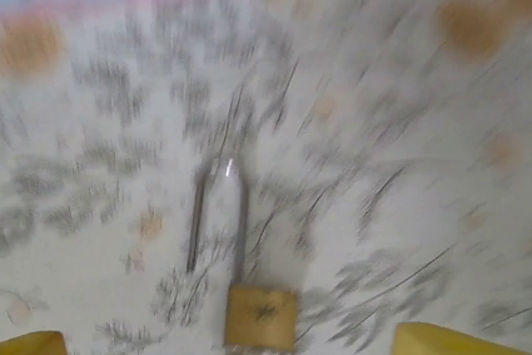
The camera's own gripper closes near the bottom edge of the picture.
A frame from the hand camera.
Q1. how far forward along the tool axis is the brass padlock at (260, 312) relative to the finger tips
Reply in plain English.
A1. 9.1 cm from the fingertips.

Q2. How far must the arm move sideways so the gripper is aligned with the brass padlock at (260, 312)? Reply in plain English.
A2. Maybe 1.5 cm right.

